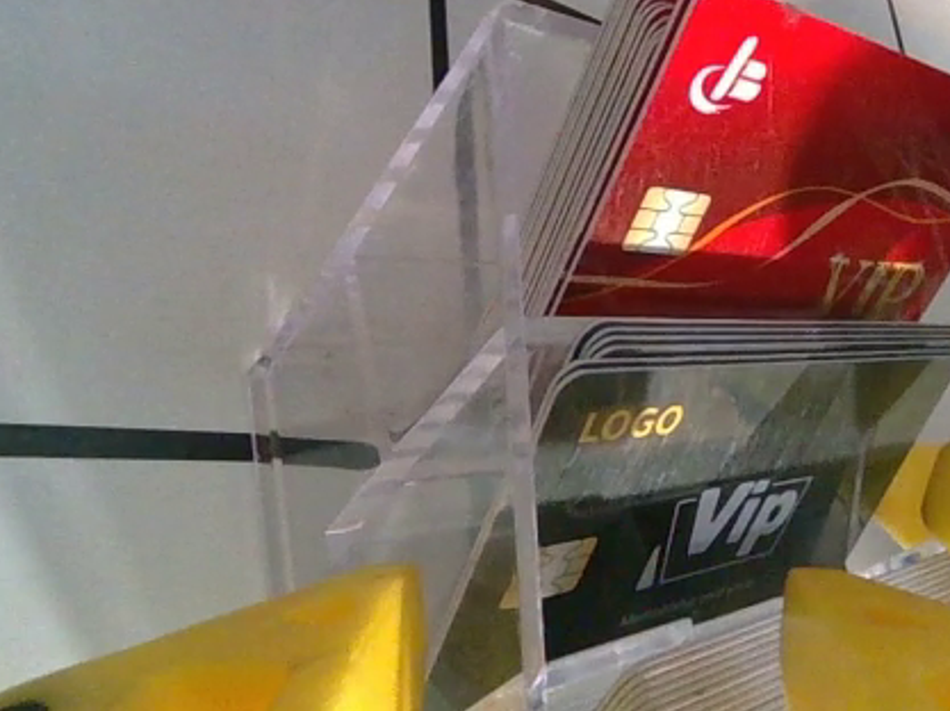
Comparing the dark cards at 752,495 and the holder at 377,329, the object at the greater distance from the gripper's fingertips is the holder.
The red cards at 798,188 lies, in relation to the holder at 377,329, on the right side of it in the image.
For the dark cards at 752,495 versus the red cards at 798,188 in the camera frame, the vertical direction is down.
